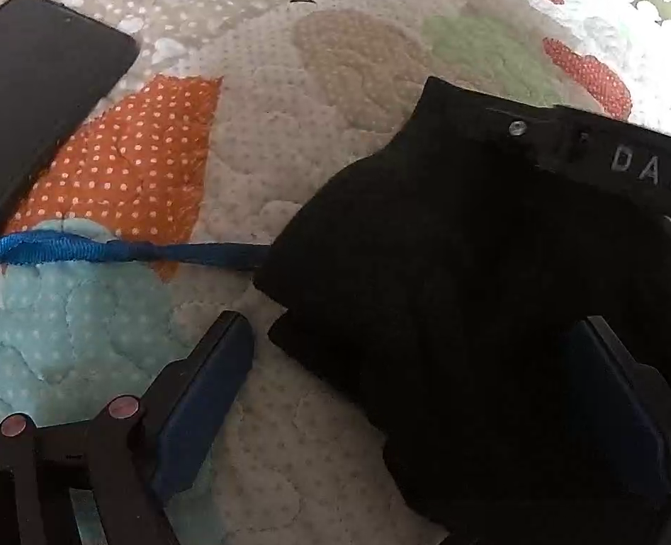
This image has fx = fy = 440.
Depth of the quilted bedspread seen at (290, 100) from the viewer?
0.161 meters.

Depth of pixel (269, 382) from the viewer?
0.114 meters.

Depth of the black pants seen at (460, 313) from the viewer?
0.116 meters.

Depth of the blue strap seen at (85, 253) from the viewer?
0.107 meters.

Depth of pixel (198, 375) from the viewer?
0.090 meters.

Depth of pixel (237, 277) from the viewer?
0.123 meters.

